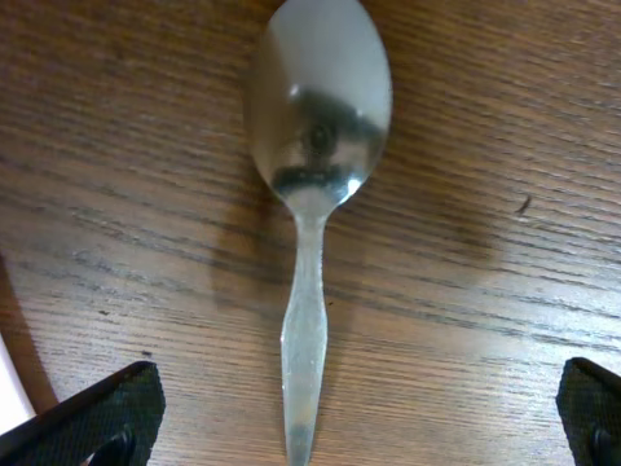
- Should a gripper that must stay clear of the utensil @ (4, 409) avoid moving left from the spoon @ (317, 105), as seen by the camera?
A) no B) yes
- B
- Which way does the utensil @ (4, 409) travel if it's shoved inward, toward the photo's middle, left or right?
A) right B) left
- A
